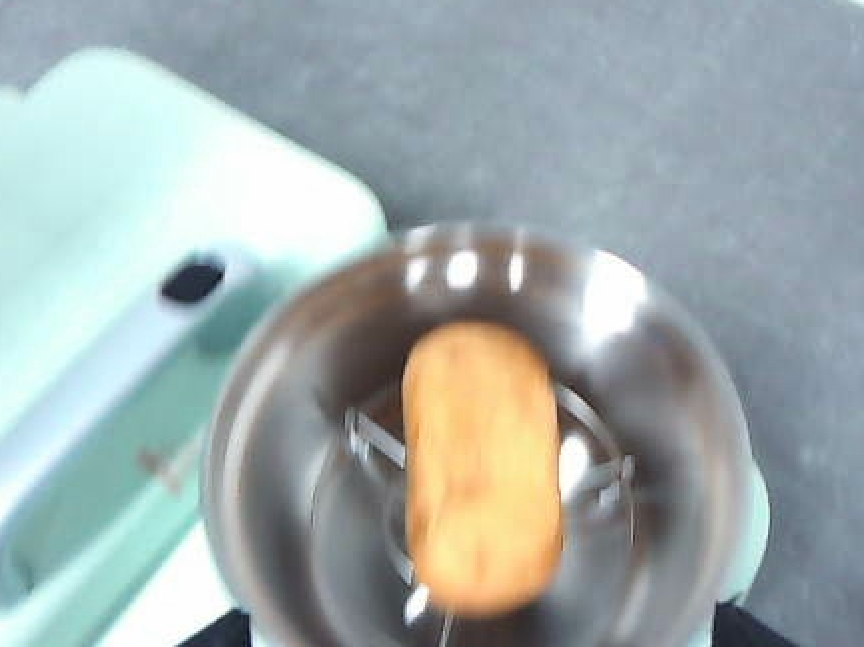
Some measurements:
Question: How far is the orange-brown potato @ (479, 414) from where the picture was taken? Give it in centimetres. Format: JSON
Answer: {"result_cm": 26}

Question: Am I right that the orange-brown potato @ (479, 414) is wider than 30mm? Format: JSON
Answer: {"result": true}

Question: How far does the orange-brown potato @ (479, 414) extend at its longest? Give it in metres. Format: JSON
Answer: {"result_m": 0.09}

